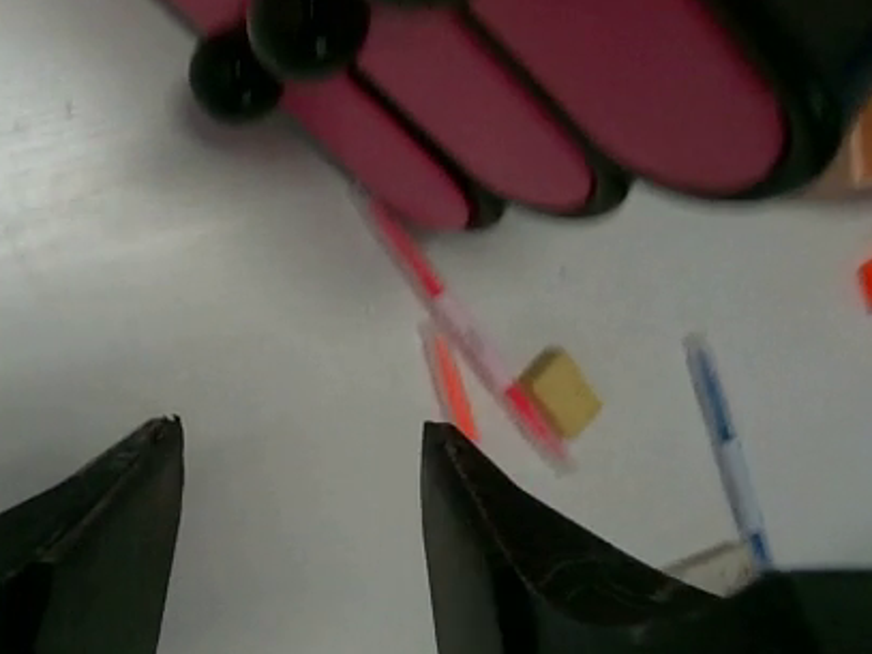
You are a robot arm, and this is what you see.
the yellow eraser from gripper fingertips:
21.8 cm.
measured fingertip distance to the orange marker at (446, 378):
19.2 cm.
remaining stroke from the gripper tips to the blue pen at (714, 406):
14.4 cm.
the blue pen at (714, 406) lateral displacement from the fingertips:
Right by 18.3 cm.
